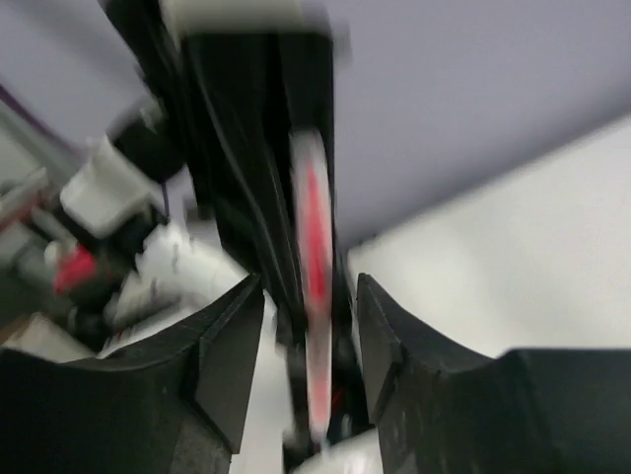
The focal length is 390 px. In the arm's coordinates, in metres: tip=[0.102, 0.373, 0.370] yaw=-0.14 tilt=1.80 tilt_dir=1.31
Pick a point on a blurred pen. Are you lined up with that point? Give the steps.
Blurred pen: at (315, 285)
Spot straight below the gripper: (309, 284)
Error right in the image ≈ 0.009 m
Error up in the image ≈ -0.017 m
Image right, in the arm's axes = (cos(yaw), sin(yaw)) = (cos(-0.14), sin(-0.14)) = (0.990, -0.140)
Image up, in the arm's axes = (-sin(yaw), cos(yaw)) = (0.140, 0.990)
Move = error right × image right + error up × image up = 0.009 × (0.990, -0.140) + (-0.017) × (0.140, 0.990) = (0.007, -0.018) m
Goal = tip + move = (0.102, 0.373) + (0.007, -0.018) = (0.109, 0.355) m
Length of the move = √(0.007² + (-0.018)²) = 0.019 m
Lined up (within 0.02 m)? 0.019 < 0.02, so yes
